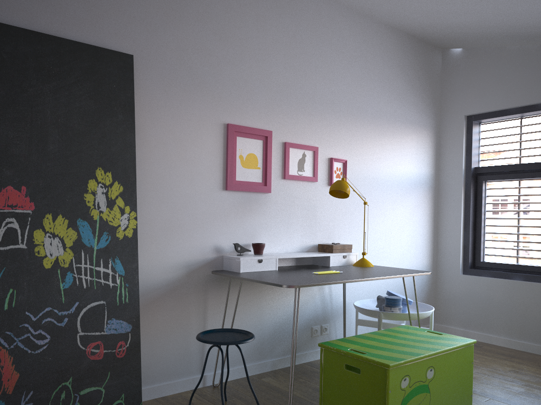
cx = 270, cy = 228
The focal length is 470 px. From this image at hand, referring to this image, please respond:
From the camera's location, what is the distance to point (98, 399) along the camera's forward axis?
2396mm

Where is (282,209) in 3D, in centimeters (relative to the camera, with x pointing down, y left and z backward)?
(-14, -9, -341)

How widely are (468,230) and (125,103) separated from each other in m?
3.37

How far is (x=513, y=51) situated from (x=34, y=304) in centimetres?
423

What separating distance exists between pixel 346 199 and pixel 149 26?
198 cm

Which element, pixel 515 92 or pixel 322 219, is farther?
pixel 515 92

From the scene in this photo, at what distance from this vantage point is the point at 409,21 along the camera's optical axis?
390cm

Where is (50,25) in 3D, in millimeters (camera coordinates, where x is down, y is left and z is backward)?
(-1045, 1130, -2409)

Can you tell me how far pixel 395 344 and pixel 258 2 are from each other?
2.42 meters

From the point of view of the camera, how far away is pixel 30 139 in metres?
2.29

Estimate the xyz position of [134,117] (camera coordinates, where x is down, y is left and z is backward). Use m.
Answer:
(-0.62, 0.76, -2.63)

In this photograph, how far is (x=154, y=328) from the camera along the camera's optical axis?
9.22 ft

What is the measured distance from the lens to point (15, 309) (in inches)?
86.3

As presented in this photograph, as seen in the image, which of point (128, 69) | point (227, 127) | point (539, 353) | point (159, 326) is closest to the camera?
point (128, 69)

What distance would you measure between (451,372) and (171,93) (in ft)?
7.48

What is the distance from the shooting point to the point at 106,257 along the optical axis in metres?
2.48

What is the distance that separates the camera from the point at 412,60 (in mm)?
4361

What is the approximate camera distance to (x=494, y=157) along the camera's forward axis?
4.42 metres

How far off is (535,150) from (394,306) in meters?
2.07

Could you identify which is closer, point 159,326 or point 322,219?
point 159,326

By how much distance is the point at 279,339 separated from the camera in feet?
11.2

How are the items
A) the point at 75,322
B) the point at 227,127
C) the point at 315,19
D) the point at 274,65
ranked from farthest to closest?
the point at 315,19 > the point at 274,65 > the point at 227,127 > the point at 75,322

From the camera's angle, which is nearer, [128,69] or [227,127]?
[128,69]
